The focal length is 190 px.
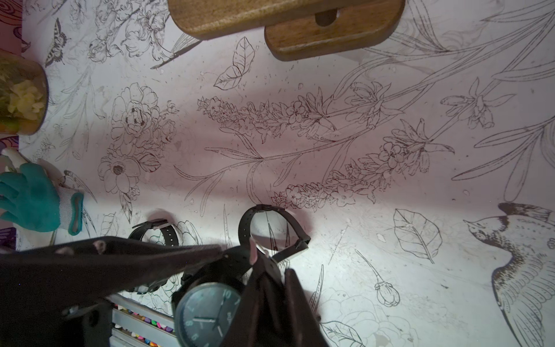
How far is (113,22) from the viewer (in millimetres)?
318

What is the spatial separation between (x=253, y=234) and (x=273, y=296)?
157mm

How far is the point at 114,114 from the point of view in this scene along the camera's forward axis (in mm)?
316

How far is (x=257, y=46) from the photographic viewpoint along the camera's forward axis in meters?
0.229

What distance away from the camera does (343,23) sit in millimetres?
178

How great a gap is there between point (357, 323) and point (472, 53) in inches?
9.74

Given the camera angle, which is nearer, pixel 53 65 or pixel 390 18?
pixel 390 18

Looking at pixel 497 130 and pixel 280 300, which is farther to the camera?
pixel 497 130

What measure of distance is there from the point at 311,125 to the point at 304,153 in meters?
0.028

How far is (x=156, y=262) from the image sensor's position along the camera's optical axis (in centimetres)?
8.7

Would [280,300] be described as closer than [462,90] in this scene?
Yes

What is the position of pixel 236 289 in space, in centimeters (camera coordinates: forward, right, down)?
(9.5, -1.7, 5.4)

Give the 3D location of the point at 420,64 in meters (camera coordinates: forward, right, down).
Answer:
(0.175, 0.133, -0.088)

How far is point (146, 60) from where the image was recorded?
29.2 centimetres

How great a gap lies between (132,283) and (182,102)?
9.33 inches

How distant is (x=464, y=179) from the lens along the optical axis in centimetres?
16.4

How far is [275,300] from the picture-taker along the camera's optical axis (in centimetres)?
7.7
